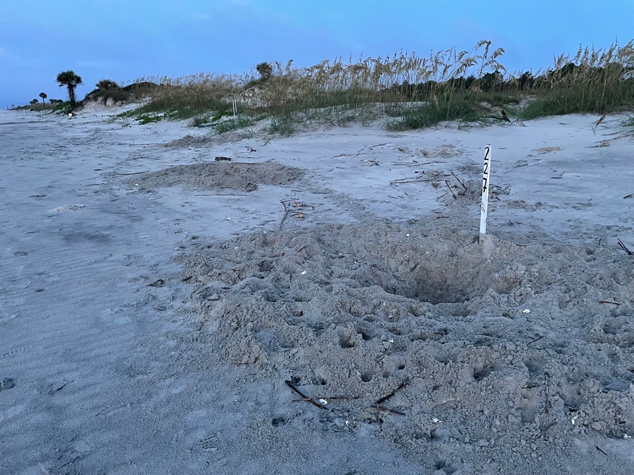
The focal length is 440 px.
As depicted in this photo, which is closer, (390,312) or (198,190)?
(390,312)

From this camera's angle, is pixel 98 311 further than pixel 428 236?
No

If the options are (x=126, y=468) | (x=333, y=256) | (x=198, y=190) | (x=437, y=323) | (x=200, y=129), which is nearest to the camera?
(x=126, y=468)

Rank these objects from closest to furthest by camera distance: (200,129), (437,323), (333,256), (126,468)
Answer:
1. (126,468)
2. (437,323)
3. (333,256)
4. (200,129)

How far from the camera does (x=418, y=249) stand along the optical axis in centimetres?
318

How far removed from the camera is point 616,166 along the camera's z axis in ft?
15.9

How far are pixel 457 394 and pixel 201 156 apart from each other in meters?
6.75

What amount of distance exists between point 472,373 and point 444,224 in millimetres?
2064

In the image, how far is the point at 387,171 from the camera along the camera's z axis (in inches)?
230

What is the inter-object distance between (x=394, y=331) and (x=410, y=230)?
4.87 feet

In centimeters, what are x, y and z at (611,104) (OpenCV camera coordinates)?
(502, -228, 745)

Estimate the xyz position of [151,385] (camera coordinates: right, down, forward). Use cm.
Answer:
(-71, 64, 187)

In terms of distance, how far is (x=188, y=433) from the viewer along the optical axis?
1.62m

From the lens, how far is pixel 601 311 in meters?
2.25

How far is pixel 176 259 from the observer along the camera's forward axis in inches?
126

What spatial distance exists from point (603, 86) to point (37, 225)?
28.7 ft

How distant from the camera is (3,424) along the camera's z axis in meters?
1.65

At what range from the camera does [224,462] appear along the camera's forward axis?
1497mm

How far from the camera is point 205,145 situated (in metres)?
8.83

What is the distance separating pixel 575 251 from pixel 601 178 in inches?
87.2

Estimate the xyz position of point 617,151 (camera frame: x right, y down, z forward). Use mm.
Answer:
(3666, -1048, 5332)

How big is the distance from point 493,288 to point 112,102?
2644 centimetres

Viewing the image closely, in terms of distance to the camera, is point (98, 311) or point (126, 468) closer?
point (126, 468)
